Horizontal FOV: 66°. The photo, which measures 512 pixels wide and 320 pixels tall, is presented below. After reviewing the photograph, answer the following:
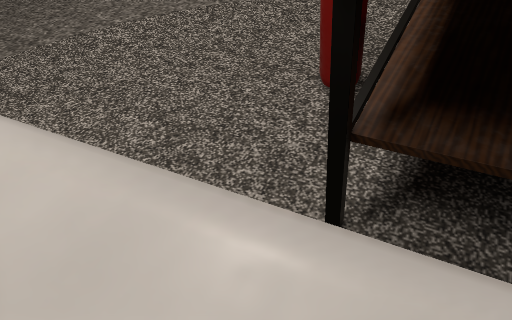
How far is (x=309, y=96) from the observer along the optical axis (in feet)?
6.137

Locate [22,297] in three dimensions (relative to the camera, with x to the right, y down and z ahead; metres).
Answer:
(-0.086, 0.051, 0.146)

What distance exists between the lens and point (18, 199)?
0.184m

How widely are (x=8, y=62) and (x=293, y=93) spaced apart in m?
1.832

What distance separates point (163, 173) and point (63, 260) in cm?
6.8

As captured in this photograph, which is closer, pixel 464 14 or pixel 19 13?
pixel 464 14

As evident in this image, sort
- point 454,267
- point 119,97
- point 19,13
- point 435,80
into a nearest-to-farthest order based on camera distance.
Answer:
point 454,267
point 435,80
point 119,97
point 19,13

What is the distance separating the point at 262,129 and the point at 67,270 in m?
1.581

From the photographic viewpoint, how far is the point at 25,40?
105.63 inches

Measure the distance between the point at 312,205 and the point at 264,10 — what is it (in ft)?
5.725

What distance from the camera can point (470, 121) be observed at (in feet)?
3.387

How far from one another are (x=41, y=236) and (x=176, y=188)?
60mm

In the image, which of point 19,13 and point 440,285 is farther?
point 19,13

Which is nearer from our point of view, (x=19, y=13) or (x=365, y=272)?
(x=365, y=272)

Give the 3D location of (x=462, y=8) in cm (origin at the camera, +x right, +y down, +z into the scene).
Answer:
(79.8, -58.5, 152.4)

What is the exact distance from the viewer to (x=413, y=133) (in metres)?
1.019

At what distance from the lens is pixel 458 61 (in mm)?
1250

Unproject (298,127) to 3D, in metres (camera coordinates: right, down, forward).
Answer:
(0.184, -0.141, 1.707)

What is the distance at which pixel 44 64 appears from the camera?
7.835 feet

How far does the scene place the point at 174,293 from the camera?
0.141m

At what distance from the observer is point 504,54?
125.4 centimetres

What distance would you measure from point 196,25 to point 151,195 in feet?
8.523

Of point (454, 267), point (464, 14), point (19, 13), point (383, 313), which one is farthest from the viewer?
point (19, 13)
